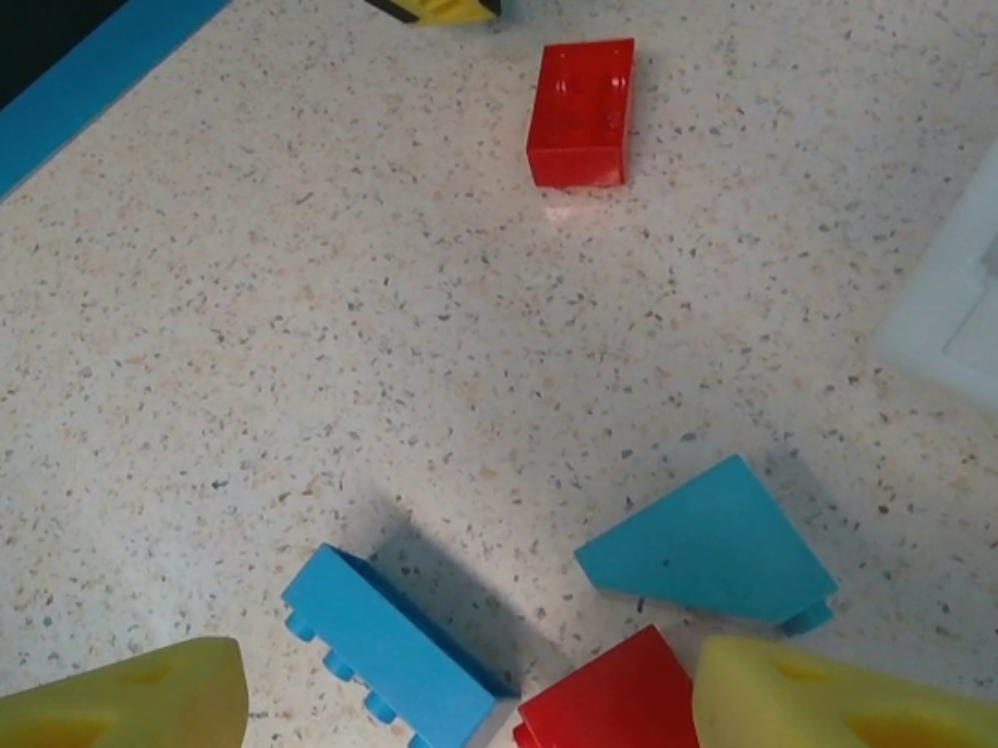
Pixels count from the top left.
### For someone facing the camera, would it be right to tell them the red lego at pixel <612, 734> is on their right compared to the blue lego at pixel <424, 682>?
No.

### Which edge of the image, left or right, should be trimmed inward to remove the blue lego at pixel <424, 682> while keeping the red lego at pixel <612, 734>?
Left.

